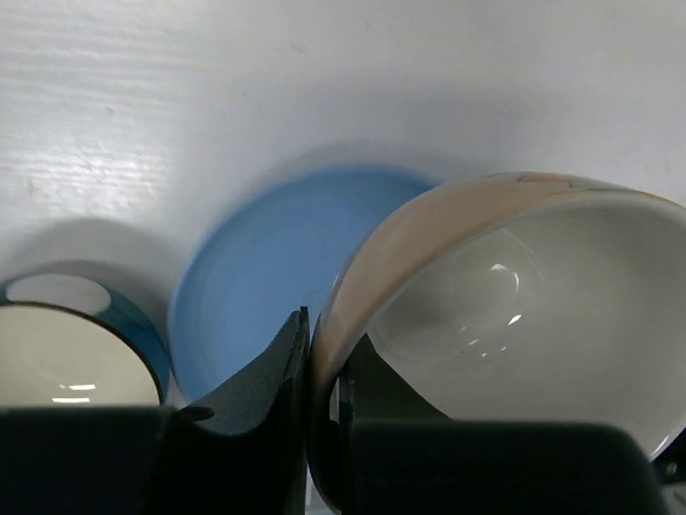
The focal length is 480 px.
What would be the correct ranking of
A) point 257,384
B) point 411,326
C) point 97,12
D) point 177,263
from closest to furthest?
point 257,384 < point 411,326 < point 97,12 < point 177,263

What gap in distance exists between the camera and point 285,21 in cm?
23.5

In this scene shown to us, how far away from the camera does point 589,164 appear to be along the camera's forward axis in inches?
11.80

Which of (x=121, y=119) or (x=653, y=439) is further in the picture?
(x=121, y=119)

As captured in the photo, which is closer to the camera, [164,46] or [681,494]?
[164,46]

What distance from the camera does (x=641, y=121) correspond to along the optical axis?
0.29m

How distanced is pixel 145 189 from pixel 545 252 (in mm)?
197

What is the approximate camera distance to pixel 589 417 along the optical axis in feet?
0.51

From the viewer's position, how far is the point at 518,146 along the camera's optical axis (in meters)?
0.28

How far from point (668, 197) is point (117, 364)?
0.37 metres

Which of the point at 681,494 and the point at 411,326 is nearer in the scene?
the point at 411,326

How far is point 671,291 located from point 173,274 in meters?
0.23

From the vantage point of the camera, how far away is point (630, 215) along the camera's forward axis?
0.12 meters

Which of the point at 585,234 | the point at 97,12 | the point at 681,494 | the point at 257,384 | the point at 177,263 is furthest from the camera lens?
the point at 681,494

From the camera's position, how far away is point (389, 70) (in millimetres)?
254

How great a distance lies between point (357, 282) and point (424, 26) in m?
0.19

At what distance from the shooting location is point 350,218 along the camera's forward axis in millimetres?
274

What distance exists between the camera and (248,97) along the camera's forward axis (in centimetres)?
24.5

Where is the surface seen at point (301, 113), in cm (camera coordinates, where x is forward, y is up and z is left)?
(25.3, 7.5, 2.2)

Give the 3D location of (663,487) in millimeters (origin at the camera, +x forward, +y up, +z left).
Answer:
(438, -215, -299)

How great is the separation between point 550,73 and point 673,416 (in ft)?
0.66

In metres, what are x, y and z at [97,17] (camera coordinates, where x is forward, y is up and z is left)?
(0.219, 0.109, 0.112)

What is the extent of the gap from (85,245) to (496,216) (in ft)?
0.77
